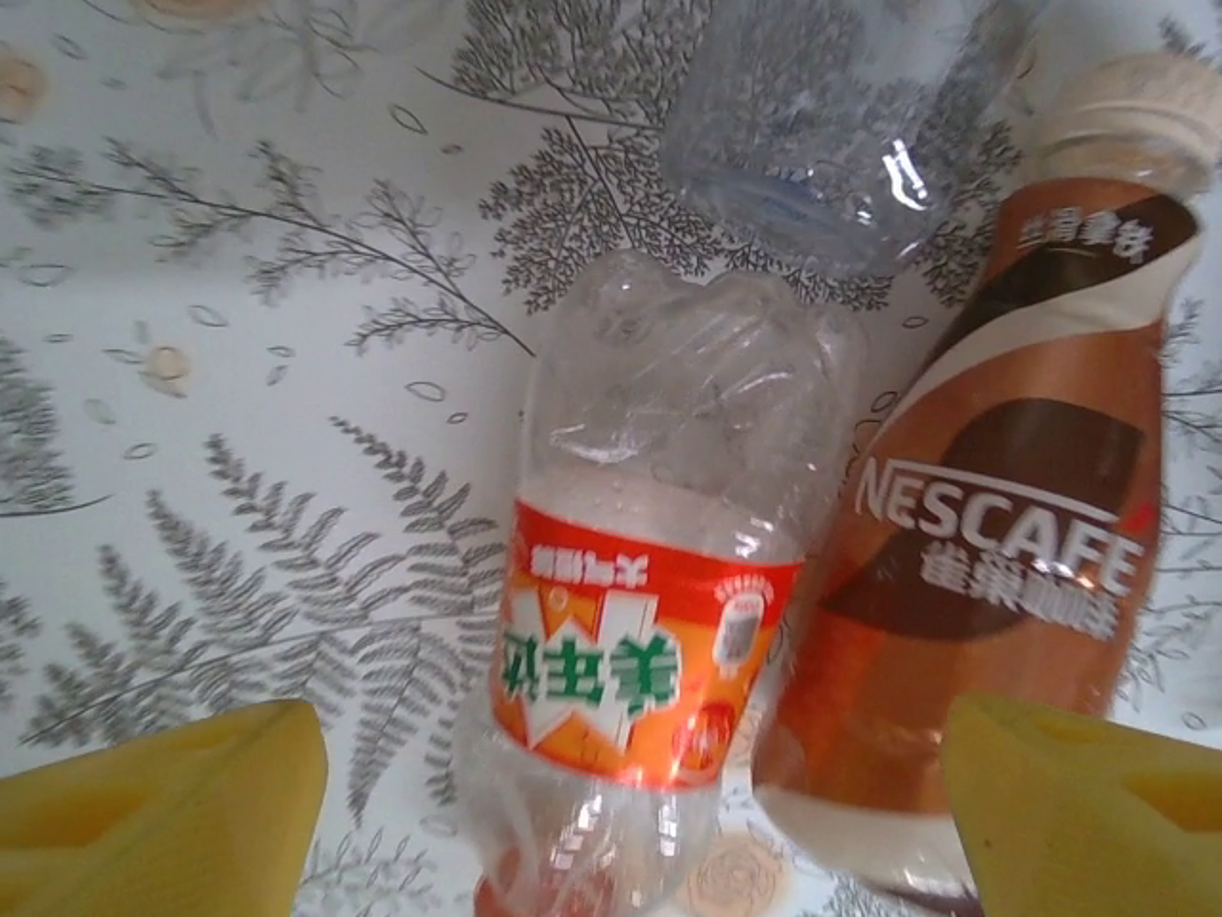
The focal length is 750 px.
Between the claim that the orange-label bottle at pixel x=634, y=640 is further left than the brown bottle at pixel x=986, y=564 and the claim that the brown bottle at pixel x=986, y=564 is further left than the orange-label bottle at pixel x=634, y=640, which is correct, the first claim or the second claim? the first claim
To tow the brown bottle at pixel x=986, y=564 farther from the orange-label bottle at pixel x=634, y=640, which way should the robot drag it, left or right? right
